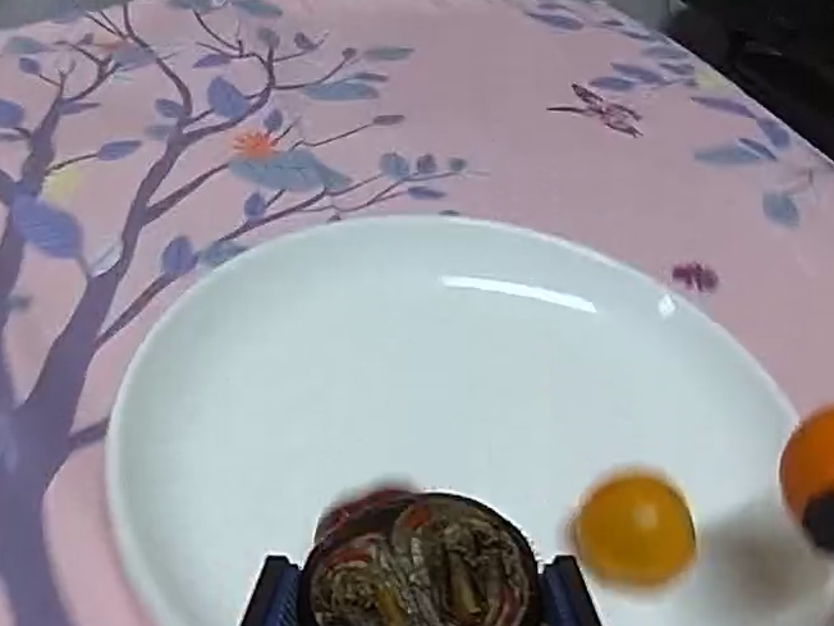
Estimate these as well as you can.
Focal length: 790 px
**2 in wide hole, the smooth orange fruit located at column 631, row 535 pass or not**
yes

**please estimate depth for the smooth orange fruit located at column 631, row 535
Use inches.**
9.7

